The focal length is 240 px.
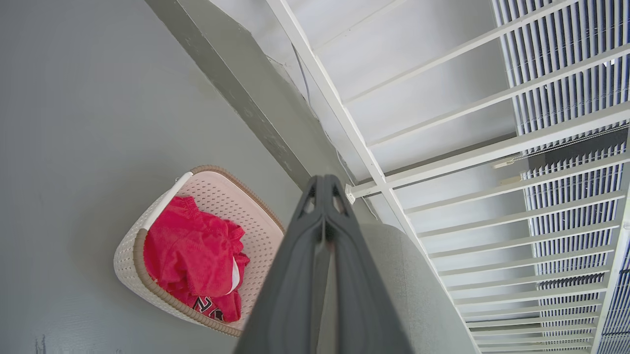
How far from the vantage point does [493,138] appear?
102.2cm

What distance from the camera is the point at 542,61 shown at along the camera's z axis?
646 mm

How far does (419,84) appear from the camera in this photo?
95.1 centimetres

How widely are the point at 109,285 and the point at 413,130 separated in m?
0.88

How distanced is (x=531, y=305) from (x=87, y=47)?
84.47 inches

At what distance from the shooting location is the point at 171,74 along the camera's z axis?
583 millimetres

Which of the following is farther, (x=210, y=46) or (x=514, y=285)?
(x=514, y=285)

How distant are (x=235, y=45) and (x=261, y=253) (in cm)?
60.9

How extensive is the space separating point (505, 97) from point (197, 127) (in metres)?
0.88

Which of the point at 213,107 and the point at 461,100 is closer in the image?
the point at 213,107

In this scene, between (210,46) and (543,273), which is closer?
(210,46)

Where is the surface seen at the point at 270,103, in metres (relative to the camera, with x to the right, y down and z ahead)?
(-0.140, -0.215, 0.786)

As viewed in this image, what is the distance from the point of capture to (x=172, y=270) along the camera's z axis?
37.5 cm

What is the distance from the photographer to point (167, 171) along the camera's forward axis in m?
0.50

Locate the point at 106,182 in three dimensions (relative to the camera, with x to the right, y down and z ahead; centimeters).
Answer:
(-35.8, 2.4, 40.2)

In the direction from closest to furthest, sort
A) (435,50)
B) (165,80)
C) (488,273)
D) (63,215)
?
(63,215), (165,80), (435,50), (488,273)

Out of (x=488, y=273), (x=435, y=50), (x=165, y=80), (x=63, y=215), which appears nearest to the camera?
(x=63, y=215)

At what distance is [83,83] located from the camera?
417mm

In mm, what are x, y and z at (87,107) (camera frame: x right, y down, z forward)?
(-403, -109, 411)

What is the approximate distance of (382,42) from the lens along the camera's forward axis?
0.89 meters

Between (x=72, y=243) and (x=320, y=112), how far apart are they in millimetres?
895

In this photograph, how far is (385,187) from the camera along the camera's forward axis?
1.00 m

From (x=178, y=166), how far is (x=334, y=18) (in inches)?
28.13
